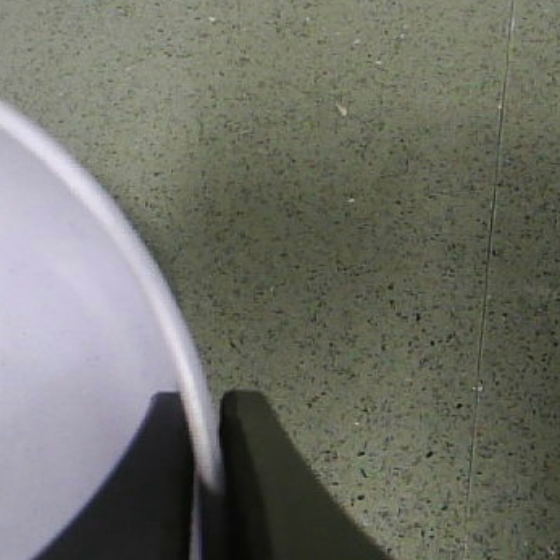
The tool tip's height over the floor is 26.6 cm.
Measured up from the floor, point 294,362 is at 0.0 cm.
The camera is 38.7 cm above the floor.
